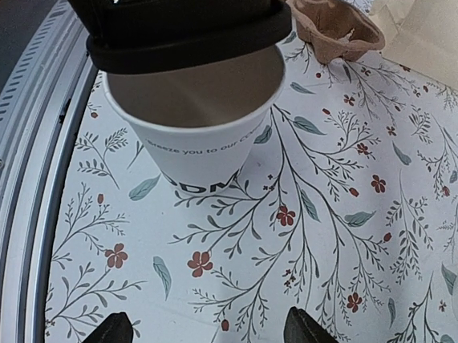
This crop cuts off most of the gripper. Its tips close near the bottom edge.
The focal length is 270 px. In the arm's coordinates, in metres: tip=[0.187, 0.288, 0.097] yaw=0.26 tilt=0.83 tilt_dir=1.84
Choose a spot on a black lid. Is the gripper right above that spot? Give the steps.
Black lid: pixel (139, 34)
Where the gripper would land: (208, 311)
Error right in the picture ≈ -0.017 m
Error up in the picture ≈ 0.086 m
Picture right, in the arm's axes = (cos(yaw), sin(yaw)) = (cos(0.26), sin(0.26)) = (0.966, 0.257)
Picture up, in the arm's axes = (-sin(yaw), cos(yaw)) = (-0.257, 0.966)
Move = error right × picture right + error up × picture up = -0.017 × (0.966, 0.257) + 0.086 × (-0.257, 0.966) = (-0.039, 0.079) m
Target = tip + move = (0.187, 0.288) + (-0.039, 0.079) = (0.148, 0.367) m
Distance to move = √((-0.039)² + 0.079²) = 0.088 m
Lined up (within 0.02 m)? 0.088 ≥ 0.02, so no
